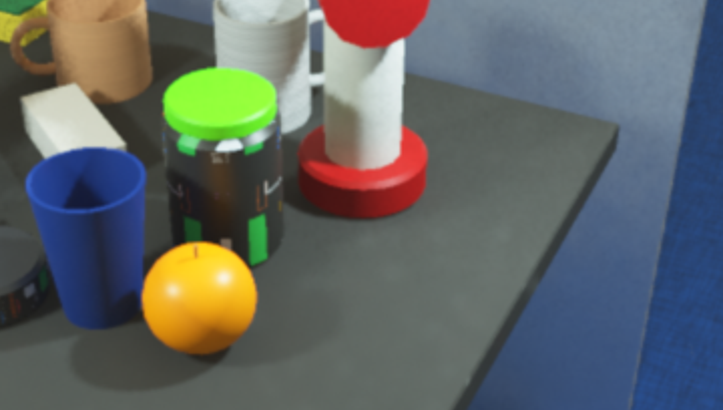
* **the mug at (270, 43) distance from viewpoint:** 1.058 m
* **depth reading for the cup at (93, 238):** 0.840 m
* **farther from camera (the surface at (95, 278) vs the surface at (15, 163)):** the surface at (15, 163)
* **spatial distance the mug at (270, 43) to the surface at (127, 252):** 0.268 m
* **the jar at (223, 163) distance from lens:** 0.892 m
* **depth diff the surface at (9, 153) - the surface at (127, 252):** 0.216 m
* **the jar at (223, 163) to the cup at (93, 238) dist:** 0.109 m
